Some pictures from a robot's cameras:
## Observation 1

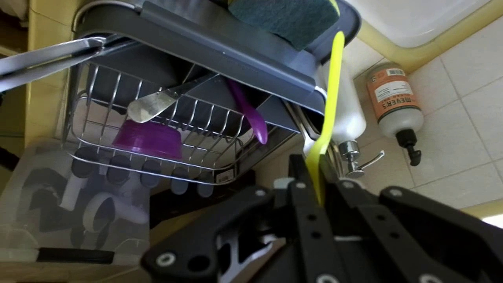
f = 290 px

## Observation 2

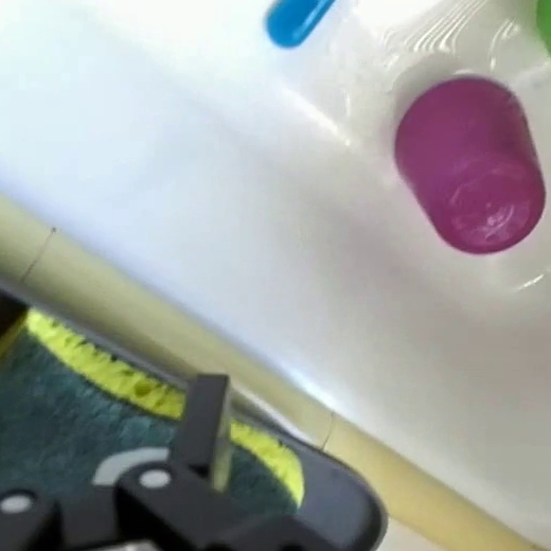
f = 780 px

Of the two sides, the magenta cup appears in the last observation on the right.
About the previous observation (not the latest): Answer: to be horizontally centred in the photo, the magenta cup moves right.
